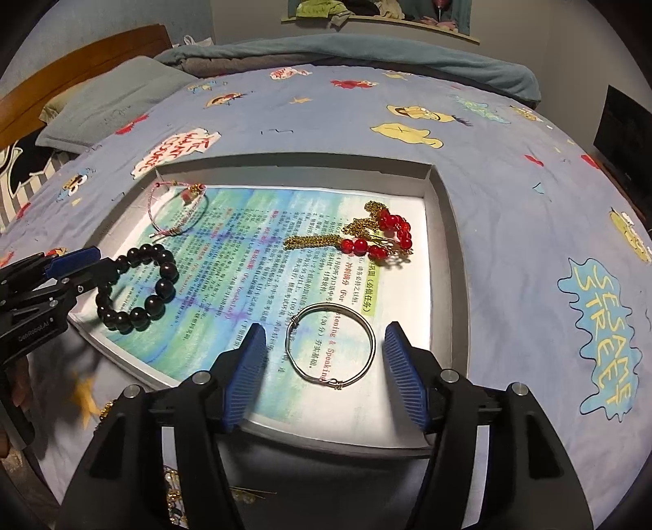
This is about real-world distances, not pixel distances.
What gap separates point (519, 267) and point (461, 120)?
0.364 meters

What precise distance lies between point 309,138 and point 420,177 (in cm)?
17.3

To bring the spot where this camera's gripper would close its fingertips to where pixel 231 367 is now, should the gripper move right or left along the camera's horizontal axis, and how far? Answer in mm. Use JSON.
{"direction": "left", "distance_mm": 34}

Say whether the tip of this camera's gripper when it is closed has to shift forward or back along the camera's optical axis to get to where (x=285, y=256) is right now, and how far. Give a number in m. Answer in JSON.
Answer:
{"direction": "forward", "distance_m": 0.040}

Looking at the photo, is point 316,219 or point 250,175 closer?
point 316,219

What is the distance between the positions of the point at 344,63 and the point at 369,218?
97.7 centimetres

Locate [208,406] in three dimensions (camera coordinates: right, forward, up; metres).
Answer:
(-0.035, 0.063, -0.043)

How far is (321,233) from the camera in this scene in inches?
7.09

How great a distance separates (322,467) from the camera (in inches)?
3.34

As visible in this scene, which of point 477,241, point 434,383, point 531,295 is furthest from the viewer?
point 477,241

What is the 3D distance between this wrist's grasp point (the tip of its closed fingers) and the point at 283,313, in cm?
2.9

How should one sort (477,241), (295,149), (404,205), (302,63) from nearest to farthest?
(477,241), (404,205), (295,149), (302,63)

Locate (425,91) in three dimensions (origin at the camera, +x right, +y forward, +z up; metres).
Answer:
(0.265, 0.492, 0.452)

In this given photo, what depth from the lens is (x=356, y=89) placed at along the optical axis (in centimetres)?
48.1

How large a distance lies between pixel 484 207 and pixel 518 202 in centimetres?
5.8

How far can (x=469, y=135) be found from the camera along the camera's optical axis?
310 millimetres

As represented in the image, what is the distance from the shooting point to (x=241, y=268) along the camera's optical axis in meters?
0.166

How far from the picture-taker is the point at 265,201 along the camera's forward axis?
211mm

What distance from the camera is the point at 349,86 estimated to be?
0.507 m

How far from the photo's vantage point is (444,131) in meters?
0.311

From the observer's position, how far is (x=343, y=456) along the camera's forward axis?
0.088 meters

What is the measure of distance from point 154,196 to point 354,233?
9.10 inches

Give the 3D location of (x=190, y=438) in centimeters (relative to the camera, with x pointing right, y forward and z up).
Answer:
(-3.5, 4.8, -4.5)

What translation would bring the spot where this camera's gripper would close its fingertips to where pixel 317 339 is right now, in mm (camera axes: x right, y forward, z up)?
(-4, 1, -2)

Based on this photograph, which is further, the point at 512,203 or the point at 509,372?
the point at 512,203

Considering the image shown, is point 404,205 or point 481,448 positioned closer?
point 481,448

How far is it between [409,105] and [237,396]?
0.527m
